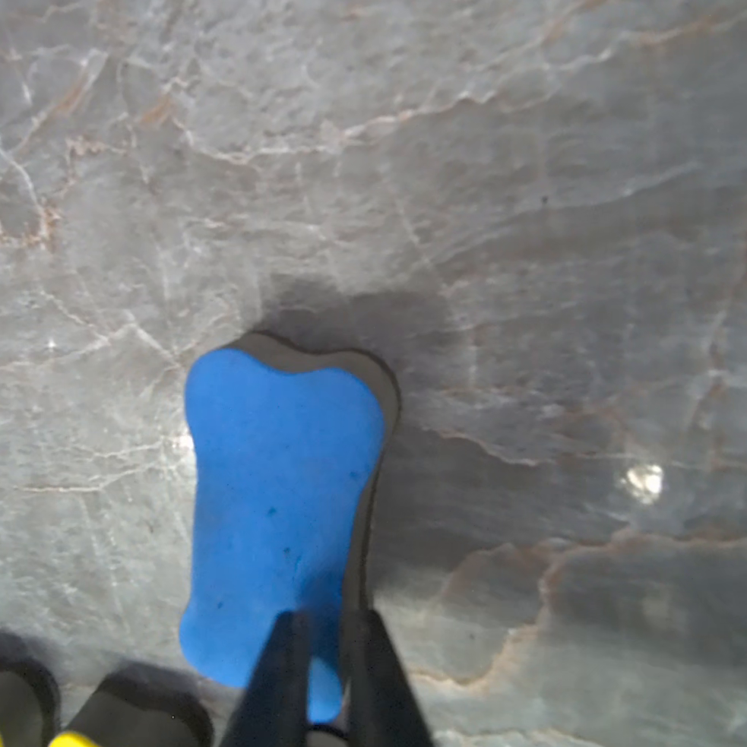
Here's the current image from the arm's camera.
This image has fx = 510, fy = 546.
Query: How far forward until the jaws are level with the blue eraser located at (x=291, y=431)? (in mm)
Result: About 13 millimetres.
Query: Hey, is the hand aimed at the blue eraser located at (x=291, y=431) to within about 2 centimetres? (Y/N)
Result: N.
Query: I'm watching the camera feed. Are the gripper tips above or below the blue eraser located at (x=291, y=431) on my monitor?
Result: Below.
